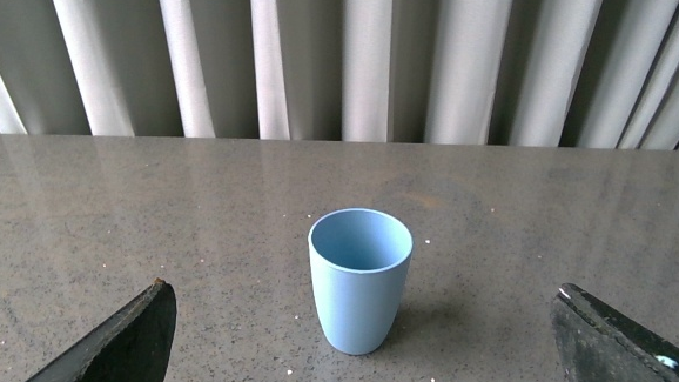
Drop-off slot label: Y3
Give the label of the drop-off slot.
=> Y3
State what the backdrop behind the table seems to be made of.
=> It seems to be made of pale fabric hanging in folds.
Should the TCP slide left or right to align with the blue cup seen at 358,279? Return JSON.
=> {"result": "right"}
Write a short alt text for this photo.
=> A light blue cup stands on a speckled surface in front of a pale curtain, with dark gripper fingers at the lower corners.
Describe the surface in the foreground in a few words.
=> A speckled grey-brown tabletop
